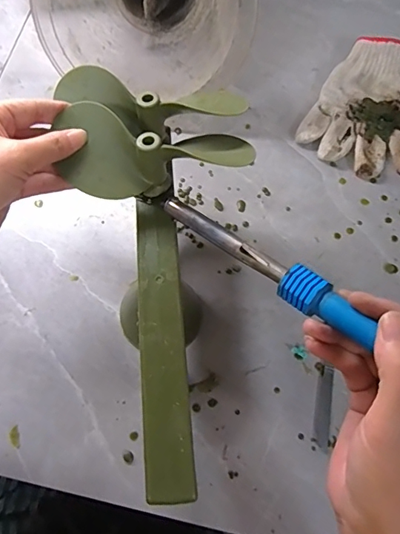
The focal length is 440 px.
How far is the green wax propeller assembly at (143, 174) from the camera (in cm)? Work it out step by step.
Edge pixels: (222, 91), (148, 504)
Real size ≈ 32.2 cm
Size in pixels = √((222 − 148)² + (504 − 91)²) = 420 px
Depth = focal length × real size ÷ size in pixels = 440 × 32.2 ÷ 420 = 33.7 cm
